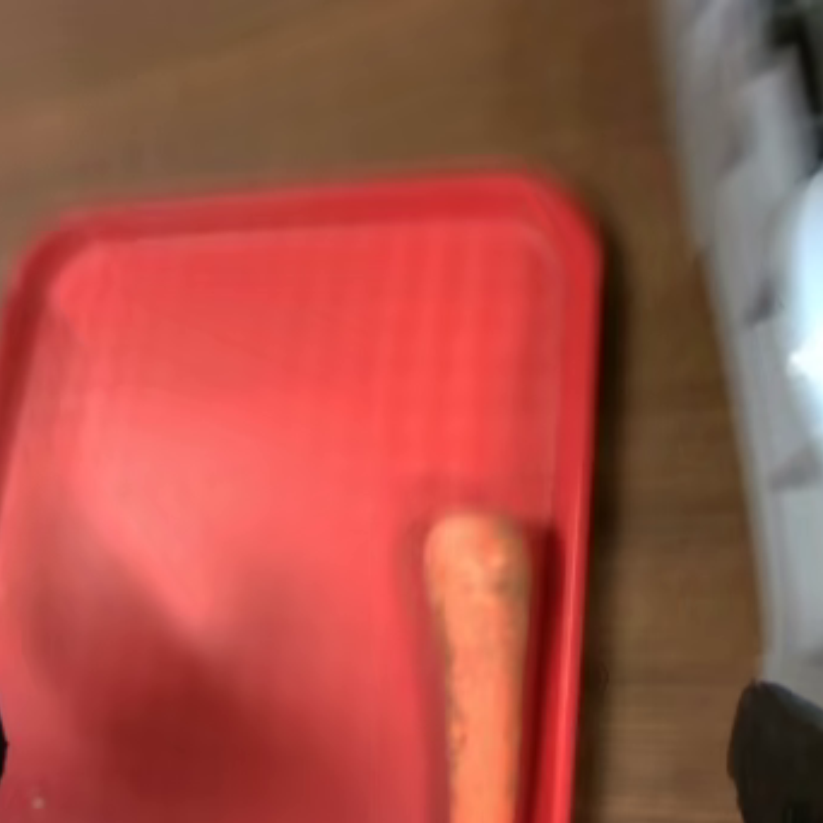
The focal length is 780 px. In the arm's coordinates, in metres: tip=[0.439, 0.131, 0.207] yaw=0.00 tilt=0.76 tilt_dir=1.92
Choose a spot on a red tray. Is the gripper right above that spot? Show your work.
Red tray: pixel (289, 369)
Spot straight below the gripper: (535, 676)
Error right in the picture ≈ -0.105 m
Error up in the picture ≈ 0.132 m
Picture right, in the arm's axes = (cos(yaw), sin(yaw)) = (cos(0.00), sin(0.00)) = (1.000, 0.000)
Picture up, in the arm's axes = (-sin(yaw), cos(yaw)) = (0.000, 1.000)
Move = error right × picture right + error up × picture up = -0.105 × (1.000, 0.000) + 0.132 × (0.000, 1.000) = (-0.105, 0.132) m
Target = tip + move = (0.439, 0.131) + (-0.105, 0.132) = (0.334, 0.263) m
Distance to move = √((-0.105)² + 0.132²) = 0.169 m
Lined up (within 0.02 m)? 0.169 ≥ 0.02, so no
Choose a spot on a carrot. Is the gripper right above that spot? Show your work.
Carrot: pixel (477, 552)
Spot straight below the gripper: (535, 676)
Error right in the picture ≈ -0.016 m
Error up in the picture ≈ 0.042 m
Picture right, in the arm's axes = (cos(yaw), sin(yaw)) = (cos(0.00), sin(0.00)) = (1.000, 0.000)
Picture up, in the arm's axes = (-sin(yaw), cos(yaw)) = (0.000, 1.000)
Move = error right × picture right + error up × picture up = -0.016 × (1.000, 0.000) + 0.042 × (0.000, 1.000) = (-0.016, 0.042) m
Target = tip + move = (0.439, 0.131) + (-0.016, 0.042) = (0.423, 0.173) m
Distance to move = √((-0.016)² + 0.042²) = 0.045 m
Lined up (within 0.02 m)? 0.045 ≥ 0.02, so no
